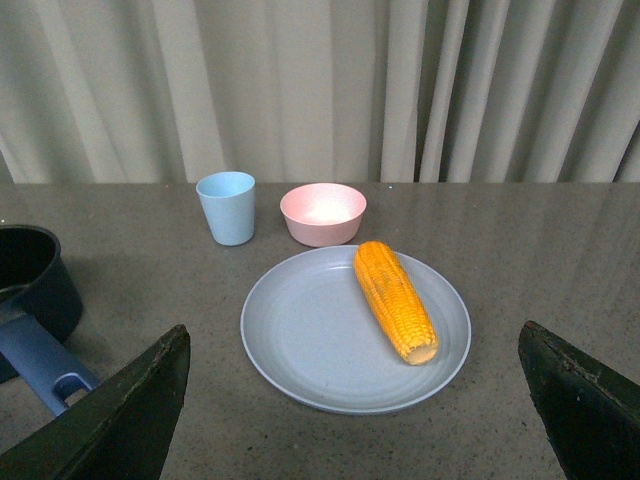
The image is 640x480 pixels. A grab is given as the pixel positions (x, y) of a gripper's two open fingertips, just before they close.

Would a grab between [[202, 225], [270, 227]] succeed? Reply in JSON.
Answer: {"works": false, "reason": "misses"}

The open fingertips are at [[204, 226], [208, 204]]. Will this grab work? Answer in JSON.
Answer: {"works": true}

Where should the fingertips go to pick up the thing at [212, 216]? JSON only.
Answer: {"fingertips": [[196, 218], [264, 207]]}

